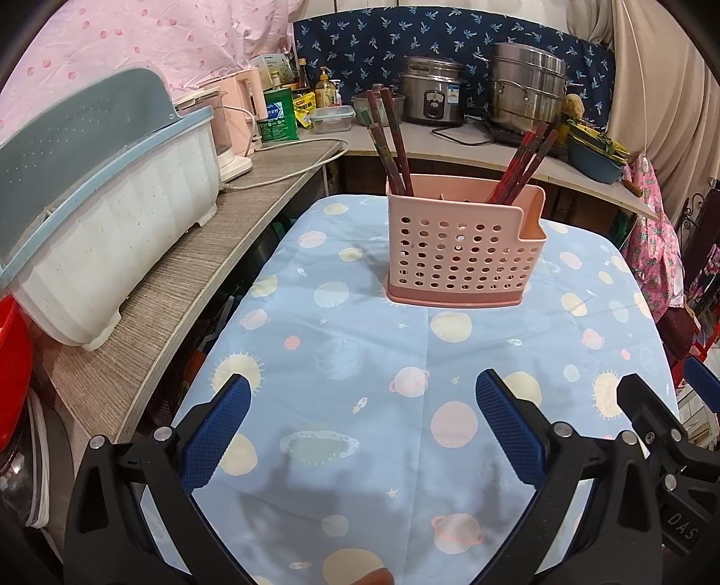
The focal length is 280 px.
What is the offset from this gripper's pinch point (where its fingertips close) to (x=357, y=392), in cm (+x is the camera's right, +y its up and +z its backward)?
(-0.4, -6.7, -13.8)

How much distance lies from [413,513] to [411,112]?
105.3 cm

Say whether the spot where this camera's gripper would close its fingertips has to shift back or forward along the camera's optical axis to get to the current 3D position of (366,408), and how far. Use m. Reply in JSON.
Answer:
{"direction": "forward", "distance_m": 0.125}

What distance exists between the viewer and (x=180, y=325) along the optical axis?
0.260 metres

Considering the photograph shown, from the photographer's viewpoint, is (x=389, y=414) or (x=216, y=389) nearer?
(x=389, y=414)

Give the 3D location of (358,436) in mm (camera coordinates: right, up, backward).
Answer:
(-2, -136, -236)

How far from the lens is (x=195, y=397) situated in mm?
265

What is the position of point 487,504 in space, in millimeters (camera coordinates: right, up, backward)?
(113, -191, -175)

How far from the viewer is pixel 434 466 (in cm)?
20.9

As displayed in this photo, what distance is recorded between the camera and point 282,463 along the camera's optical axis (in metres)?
0.218

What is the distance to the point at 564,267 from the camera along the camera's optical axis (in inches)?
14.41

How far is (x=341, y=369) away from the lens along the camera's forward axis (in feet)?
0.941

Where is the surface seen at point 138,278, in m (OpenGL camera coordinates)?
(-0.298, 0.018, -0.282)

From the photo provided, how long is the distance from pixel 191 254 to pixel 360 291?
0.253m

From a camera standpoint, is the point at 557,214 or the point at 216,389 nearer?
the point at 216,389

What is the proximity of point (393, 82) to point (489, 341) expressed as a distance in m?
1.176

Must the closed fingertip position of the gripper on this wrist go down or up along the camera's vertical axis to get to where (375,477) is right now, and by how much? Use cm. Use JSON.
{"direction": "down", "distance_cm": 13.1}

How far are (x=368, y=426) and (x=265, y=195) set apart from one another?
0.401m

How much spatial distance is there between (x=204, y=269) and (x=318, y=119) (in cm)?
66.8

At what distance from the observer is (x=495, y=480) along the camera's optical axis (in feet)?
0.621

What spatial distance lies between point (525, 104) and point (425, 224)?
74.8 centimetres

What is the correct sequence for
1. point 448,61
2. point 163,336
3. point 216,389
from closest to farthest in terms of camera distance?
1. point 163,336
2. point 216,389
3. point 448,61

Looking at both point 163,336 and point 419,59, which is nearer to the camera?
point 163,336

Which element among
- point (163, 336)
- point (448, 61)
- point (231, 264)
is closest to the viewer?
point (163, 336)

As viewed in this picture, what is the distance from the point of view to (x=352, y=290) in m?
0.364

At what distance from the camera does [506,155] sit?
0.646 m

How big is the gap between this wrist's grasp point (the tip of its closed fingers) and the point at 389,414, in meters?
0.148
